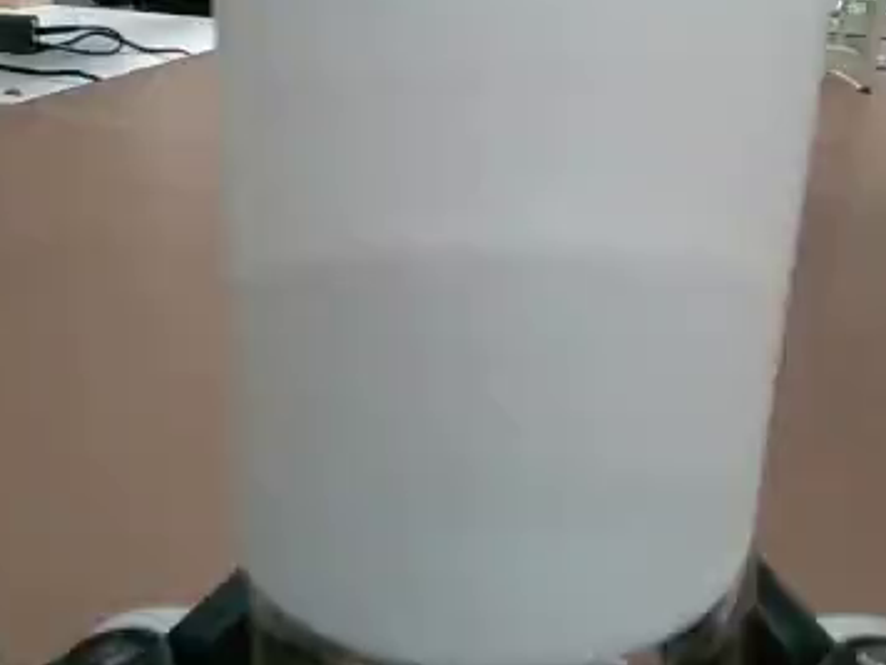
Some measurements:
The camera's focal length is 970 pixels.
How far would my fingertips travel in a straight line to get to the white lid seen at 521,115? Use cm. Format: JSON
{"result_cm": 9.6}
